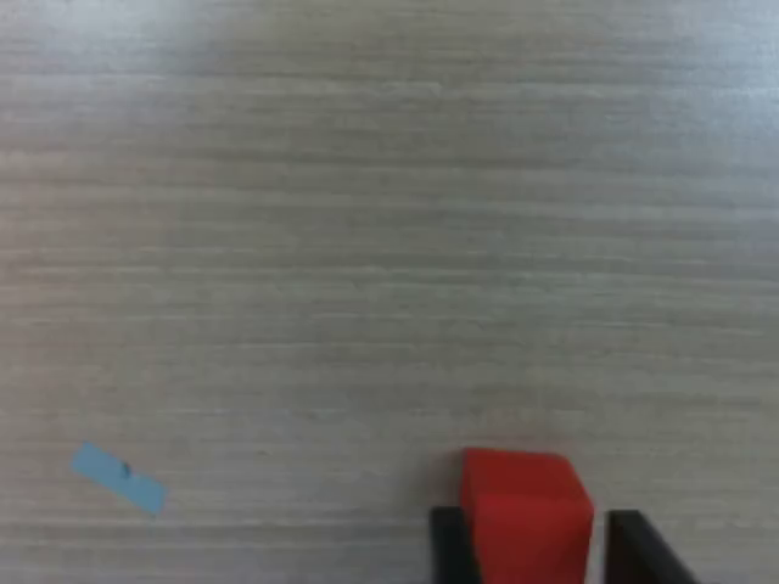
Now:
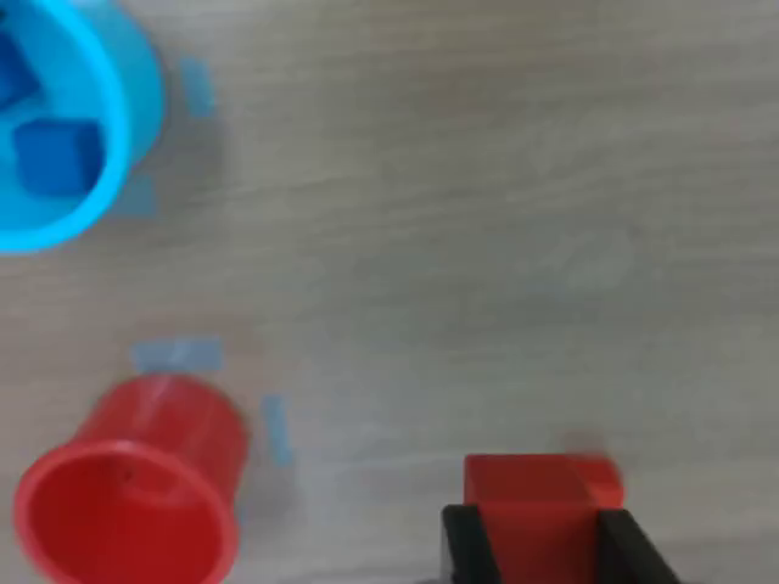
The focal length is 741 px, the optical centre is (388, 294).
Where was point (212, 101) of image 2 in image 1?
out of view
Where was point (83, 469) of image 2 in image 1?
out of view
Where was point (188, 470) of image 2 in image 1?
out of view
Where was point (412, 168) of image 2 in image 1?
out of view
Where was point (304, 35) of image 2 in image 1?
out of view
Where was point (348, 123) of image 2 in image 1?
out of view
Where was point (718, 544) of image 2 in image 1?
out of view
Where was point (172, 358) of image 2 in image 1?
out of view
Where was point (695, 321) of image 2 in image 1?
out of view
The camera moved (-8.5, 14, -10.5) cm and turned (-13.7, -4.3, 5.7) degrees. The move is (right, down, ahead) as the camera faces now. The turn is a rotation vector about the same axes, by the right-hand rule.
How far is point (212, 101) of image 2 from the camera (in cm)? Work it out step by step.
In image 1: out of view, so can't triangulate
Depth by eye ≈ 31.7 cm
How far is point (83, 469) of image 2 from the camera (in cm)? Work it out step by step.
In image 1: out of view, so can't triangulate
Depth by eye ≈ 36.6 cm
